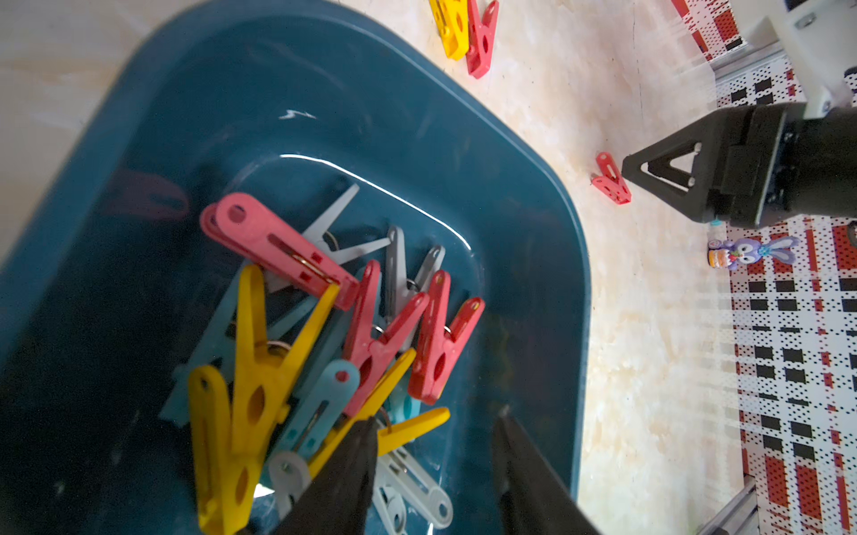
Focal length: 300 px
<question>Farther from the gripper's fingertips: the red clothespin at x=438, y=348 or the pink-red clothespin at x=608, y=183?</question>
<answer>the pink-red clothespin</answer>
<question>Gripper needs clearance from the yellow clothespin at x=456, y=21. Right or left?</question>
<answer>left</answer>
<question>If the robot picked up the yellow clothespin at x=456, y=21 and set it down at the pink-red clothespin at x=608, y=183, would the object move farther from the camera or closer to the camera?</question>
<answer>farther</answer>
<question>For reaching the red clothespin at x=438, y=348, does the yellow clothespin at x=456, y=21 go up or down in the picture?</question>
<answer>down</answer>
